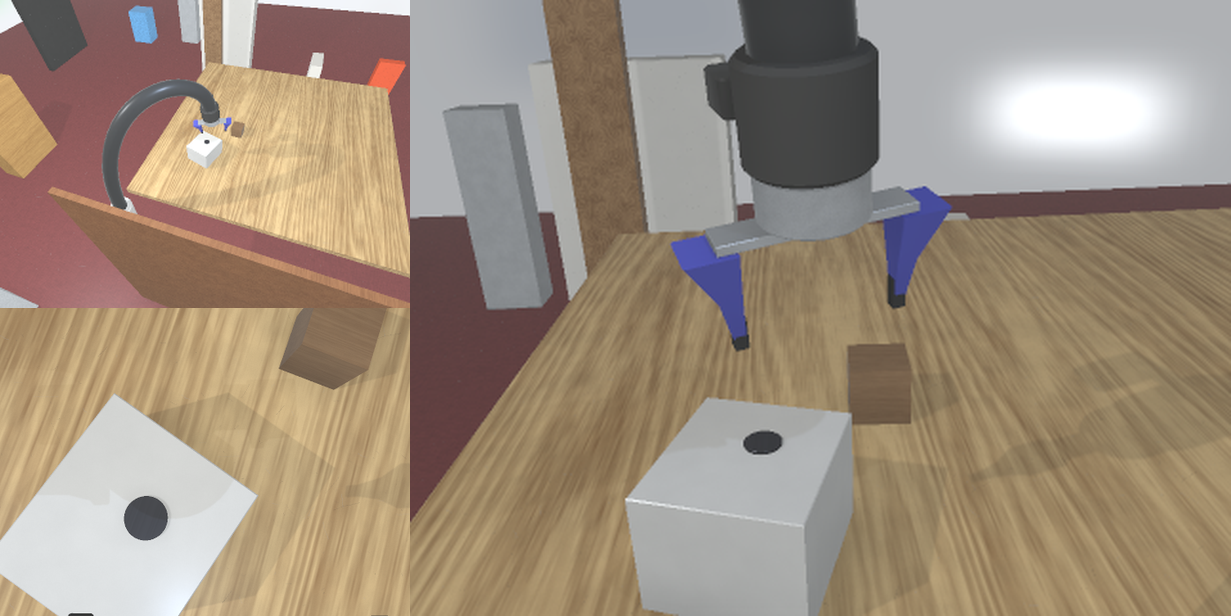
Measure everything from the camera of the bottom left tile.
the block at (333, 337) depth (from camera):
26.0 centimeters
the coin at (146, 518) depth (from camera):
20.3 centimeters
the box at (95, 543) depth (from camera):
20.1 centimeters
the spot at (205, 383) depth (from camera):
30.3 centimeters
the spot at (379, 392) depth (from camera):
32.0 centimeters
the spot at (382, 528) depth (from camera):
31.1 centimeters
